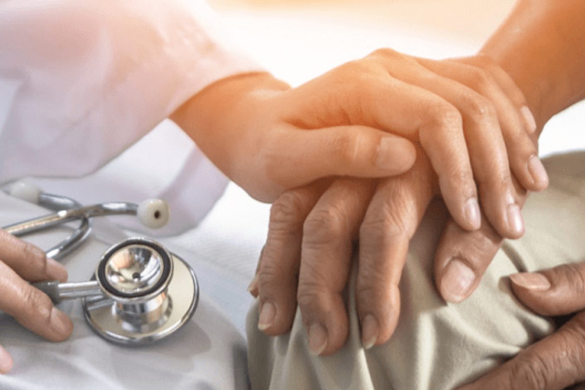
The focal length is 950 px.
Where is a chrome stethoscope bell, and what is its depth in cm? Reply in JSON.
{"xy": [134, 293], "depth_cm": 35.0}
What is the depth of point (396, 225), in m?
0.344
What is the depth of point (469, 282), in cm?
34.2
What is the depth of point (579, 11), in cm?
44.8
